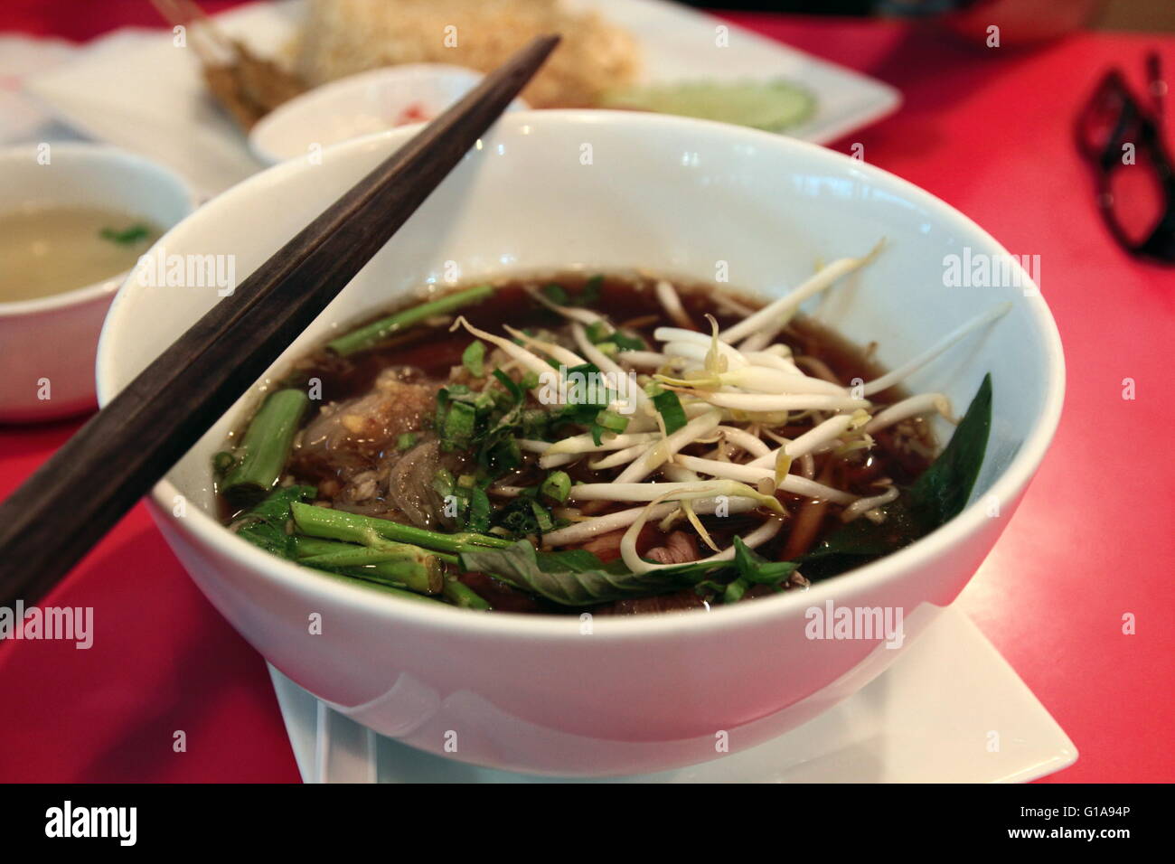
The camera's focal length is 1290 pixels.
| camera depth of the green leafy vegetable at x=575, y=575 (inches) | 9.8 |
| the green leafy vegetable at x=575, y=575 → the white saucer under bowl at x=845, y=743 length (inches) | 2.6 |
